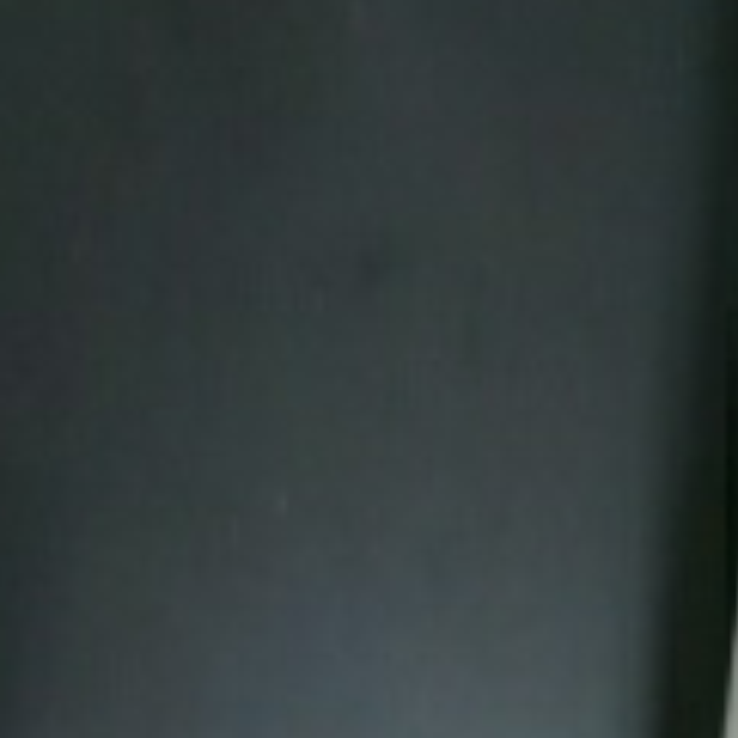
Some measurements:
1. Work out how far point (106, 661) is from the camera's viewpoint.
~15.2 cm
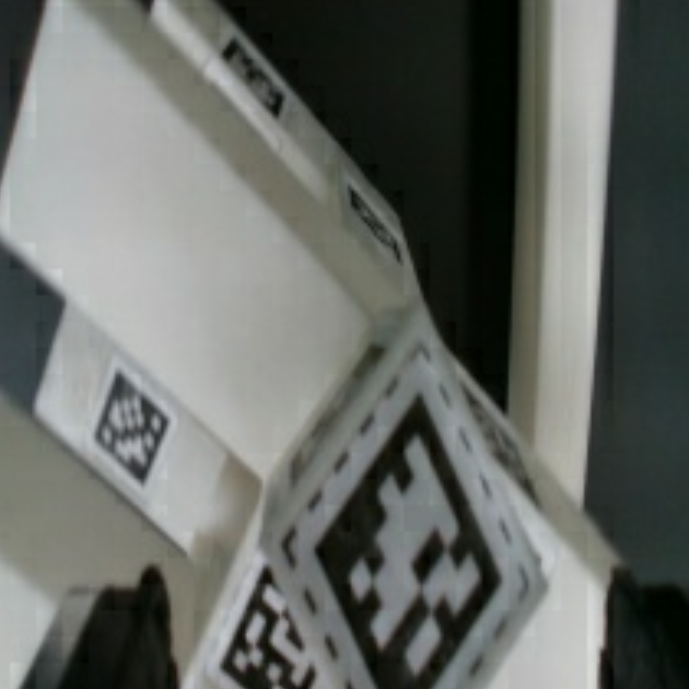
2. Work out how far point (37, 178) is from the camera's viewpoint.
~9.5 cm
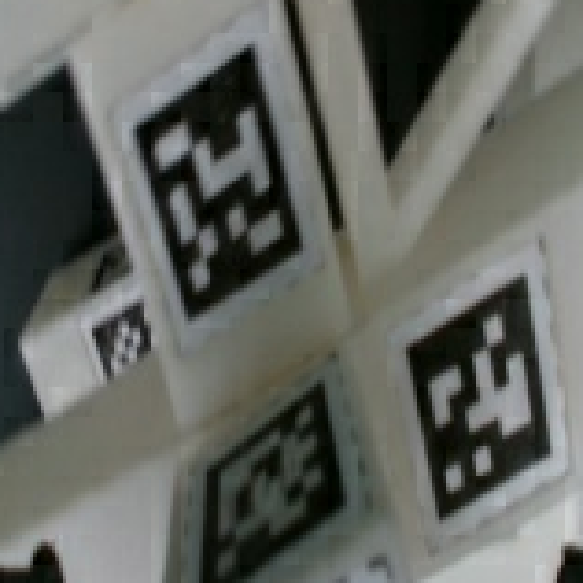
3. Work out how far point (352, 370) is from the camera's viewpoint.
~8.9 cm
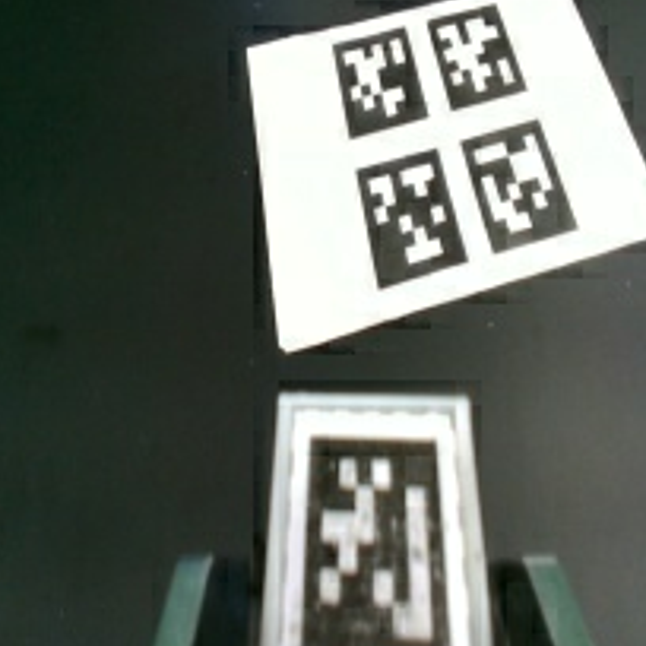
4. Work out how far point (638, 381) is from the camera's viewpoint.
~23.0 cm
